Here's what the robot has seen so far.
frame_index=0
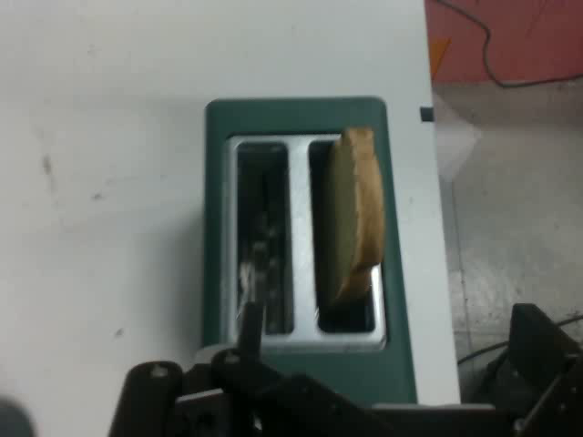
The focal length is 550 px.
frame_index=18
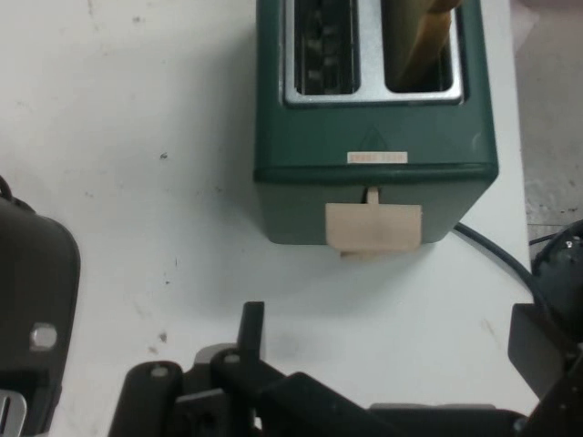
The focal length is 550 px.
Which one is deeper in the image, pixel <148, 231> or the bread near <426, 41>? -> pixel <148, 231>
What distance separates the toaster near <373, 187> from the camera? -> roughly 292 mm
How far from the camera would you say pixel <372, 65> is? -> roughly 294 mm
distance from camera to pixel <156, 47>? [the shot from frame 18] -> roughly 494 mm
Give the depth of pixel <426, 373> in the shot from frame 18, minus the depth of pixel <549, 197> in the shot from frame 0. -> -735 mm
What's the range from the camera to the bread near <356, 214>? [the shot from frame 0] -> roughly 296 mm
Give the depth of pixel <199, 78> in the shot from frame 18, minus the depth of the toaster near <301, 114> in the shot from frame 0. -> 124 mm
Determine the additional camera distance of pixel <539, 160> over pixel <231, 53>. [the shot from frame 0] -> roughly 586 mm
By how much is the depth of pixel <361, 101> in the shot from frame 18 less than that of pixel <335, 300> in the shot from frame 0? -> 62 mm
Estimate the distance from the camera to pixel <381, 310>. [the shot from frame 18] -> roughly 426 mm
